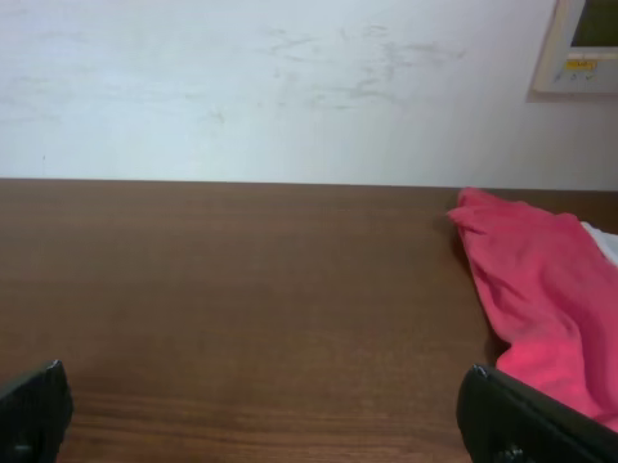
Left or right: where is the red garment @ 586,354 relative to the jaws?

Easy: right.

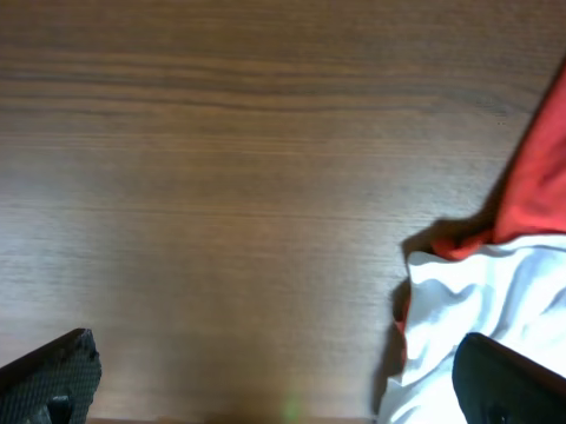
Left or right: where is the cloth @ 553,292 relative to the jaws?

Easy: right.

